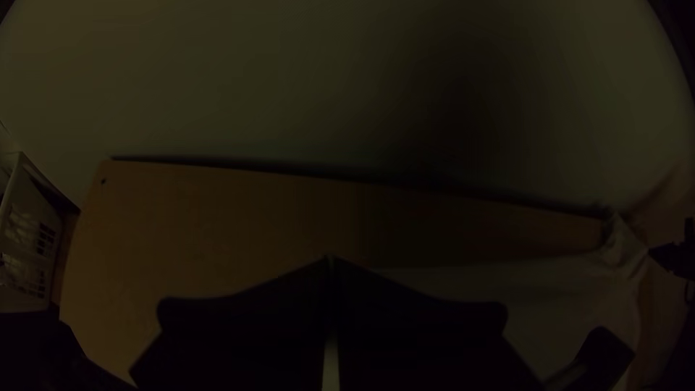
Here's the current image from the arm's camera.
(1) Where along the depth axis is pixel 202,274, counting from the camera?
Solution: 6.3 inches
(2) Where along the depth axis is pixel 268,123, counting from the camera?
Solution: 6.9 inches
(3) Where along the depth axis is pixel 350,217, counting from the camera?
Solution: 7.5 inches
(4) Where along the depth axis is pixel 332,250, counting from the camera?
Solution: 7.0 inches
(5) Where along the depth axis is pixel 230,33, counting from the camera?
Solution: 4.3 inches
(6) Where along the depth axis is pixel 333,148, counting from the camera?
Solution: 7.8 inches
